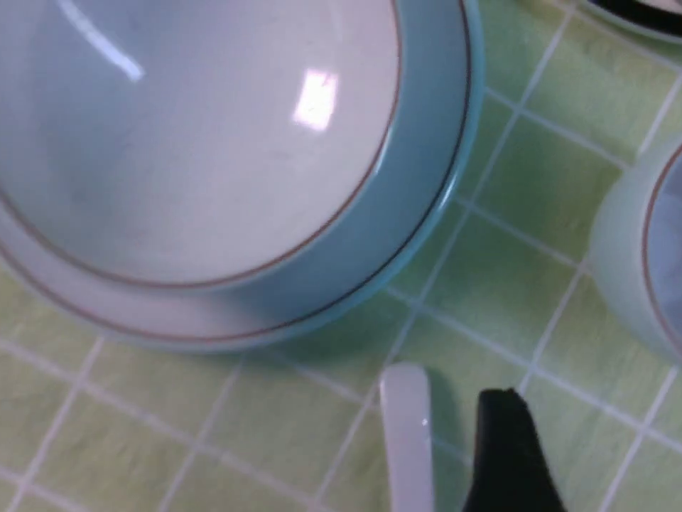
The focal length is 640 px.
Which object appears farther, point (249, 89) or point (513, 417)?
point (249, 89)

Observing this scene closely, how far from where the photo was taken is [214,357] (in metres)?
0.24

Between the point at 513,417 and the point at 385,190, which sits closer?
the point at 513,417

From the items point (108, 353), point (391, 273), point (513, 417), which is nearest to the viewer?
point (513, 417)

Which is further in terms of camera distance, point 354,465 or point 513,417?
point 354,465

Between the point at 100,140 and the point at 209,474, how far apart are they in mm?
123

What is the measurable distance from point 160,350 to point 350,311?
0.230 ft

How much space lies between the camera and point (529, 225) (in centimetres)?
23.5

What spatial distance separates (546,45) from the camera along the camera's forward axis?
237mm

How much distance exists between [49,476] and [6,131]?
0.12 m

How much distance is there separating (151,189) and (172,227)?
0.02 meters

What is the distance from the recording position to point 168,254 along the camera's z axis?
20.7 centimetres

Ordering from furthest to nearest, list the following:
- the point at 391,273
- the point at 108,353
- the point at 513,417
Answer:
the point at 108,353 → the point at 391,273 → the point at 513,417

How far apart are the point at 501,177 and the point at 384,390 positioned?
0.293 ft

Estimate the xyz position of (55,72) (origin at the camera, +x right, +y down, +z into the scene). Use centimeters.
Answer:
(-9.1, -5.9, 21.7)

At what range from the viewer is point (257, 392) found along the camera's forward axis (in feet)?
0.78

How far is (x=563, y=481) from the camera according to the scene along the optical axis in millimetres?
232

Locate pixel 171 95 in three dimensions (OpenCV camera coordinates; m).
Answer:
(-0.060, -0.057, 0.236)

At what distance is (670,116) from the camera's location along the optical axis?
0.23 metres

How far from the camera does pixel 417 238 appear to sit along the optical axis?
218 millimetres

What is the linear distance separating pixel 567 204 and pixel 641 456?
98 mm

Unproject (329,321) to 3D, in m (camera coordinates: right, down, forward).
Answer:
(-0.004, 0.024, 0.237)

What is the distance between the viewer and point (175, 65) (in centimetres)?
23.7
